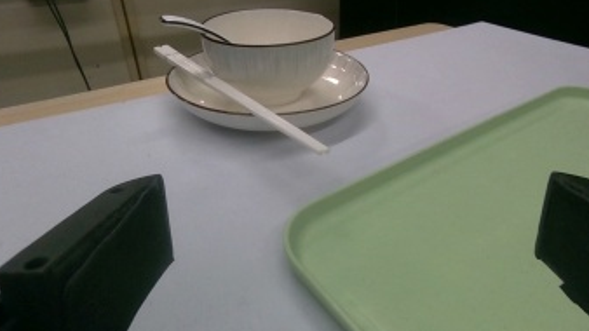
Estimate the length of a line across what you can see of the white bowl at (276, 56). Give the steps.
Actual size ~ 10.1 cm
Opposite edges: (208, 57), (331, 57)
Size in pixels = 331 - 208 = 123 px
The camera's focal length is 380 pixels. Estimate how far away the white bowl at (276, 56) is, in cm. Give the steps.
Depth = focal length * actual size / size in pixels = 380 * 10.1 / 123 = 31.2 cm
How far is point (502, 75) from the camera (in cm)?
45.0
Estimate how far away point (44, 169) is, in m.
0.27
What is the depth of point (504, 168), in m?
0.28
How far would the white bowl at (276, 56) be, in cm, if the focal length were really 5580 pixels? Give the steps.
Depth = focal length * actual size / size in pixels = 5580 * 10.1 / 123 = 458.2 cm
